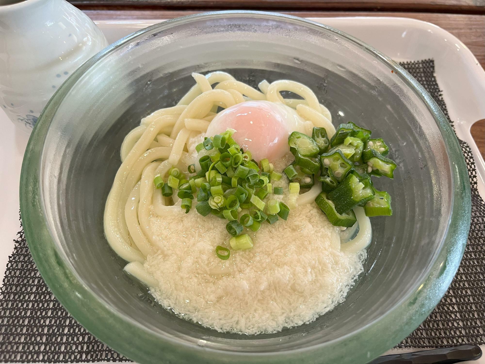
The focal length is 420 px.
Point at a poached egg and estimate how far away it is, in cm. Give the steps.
Pixel: (260, 127)
Edges: (211, 122), (311, 132)
Span in pixels = √((311 − 211)² + (132 − 122)²) = 100 px
Actual span ≈ 4.8 cm
Distance from the camera = focal length × actual span / span in pixels = 420 × 4.8 / 100 = 20.2 cm
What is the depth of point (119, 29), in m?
0.265
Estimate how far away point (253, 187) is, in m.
0.185
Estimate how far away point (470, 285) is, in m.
0.195
